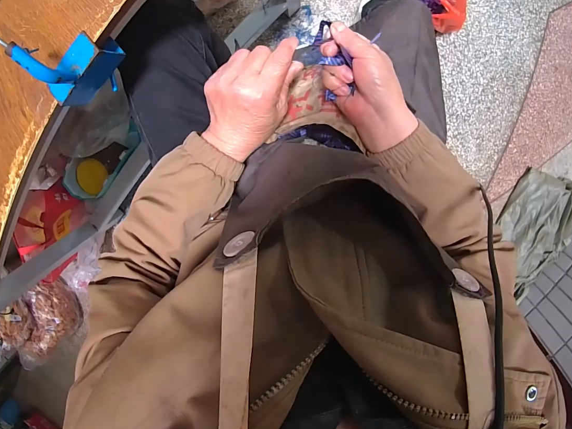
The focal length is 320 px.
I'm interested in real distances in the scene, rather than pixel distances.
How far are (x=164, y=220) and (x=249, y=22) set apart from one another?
58.2 cm

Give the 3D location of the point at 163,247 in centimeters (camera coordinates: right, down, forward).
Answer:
(-12.8, 3.6, 31.9)

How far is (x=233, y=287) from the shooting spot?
192 mm

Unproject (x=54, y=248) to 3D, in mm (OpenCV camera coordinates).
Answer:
(-680, 118, 765)

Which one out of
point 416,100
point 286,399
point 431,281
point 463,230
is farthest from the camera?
point 416,100

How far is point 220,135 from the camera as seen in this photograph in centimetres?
32.4

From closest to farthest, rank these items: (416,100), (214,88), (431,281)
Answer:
(431,281)
(214,88)
(416,100)

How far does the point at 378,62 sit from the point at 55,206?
936 mm

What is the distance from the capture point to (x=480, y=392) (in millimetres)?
133

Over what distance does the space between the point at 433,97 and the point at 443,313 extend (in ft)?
1.16

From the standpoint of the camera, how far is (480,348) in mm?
153

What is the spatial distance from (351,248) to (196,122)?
0.26 m

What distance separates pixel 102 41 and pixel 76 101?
0.07m

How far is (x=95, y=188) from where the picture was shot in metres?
0.79

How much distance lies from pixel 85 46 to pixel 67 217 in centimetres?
90.1

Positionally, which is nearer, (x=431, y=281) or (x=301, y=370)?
(x=301, y=370)

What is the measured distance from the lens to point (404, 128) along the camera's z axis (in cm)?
29.1

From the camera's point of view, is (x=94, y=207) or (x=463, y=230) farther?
(x=94, y=207)

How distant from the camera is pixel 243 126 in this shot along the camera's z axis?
0.31 meters

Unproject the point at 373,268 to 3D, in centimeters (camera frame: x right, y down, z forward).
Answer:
(6.0, 3.7, 21.3)

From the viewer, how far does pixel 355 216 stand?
245mm

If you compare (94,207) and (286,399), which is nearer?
(286,399)

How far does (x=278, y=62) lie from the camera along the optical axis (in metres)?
0.28
